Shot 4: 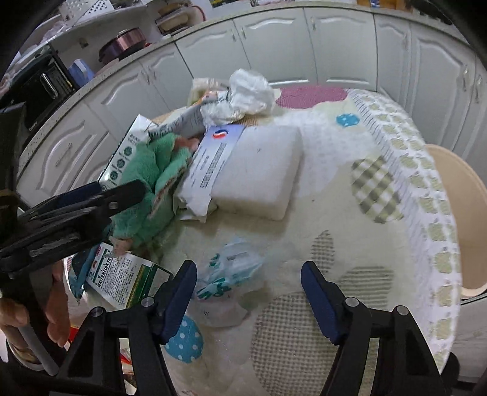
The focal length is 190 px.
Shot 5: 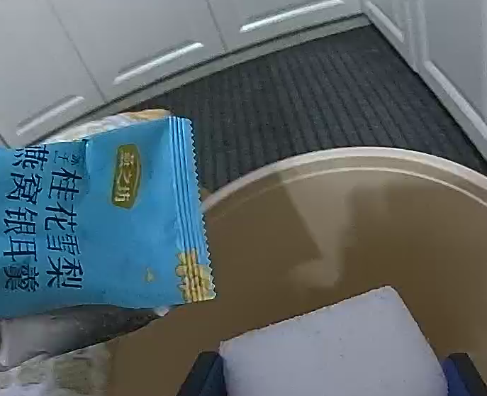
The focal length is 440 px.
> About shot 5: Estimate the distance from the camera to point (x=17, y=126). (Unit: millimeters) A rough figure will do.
1497
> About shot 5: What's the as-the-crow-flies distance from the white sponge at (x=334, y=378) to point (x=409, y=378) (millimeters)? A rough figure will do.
20
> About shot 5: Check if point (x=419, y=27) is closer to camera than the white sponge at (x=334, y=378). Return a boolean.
False
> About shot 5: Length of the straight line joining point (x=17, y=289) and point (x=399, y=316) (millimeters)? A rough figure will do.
118
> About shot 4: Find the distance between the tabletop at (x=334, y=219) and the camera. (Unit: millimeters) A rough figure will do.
131
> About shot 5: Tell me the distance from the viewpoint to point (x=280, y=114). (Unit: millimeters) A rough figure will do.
1152
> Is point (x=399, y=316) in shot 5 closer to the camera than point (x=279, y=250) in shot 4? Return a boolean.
True
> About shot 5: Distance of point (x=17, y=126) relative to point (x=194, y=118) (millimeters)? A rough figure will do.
746
